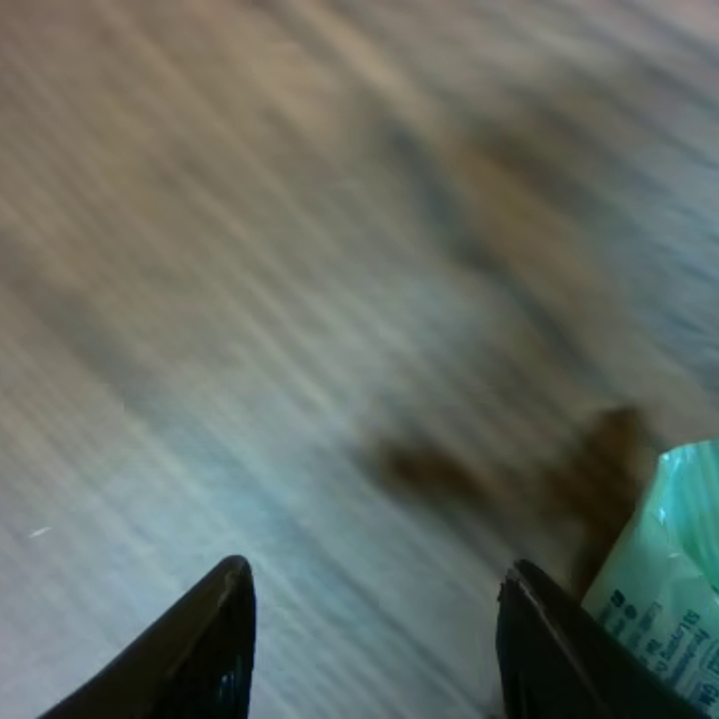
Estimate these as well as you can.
What is the Euclidean distance from the gripper fingertips to the green packet at (680,598)? I need it in centimeters.

~4.6 centimeters

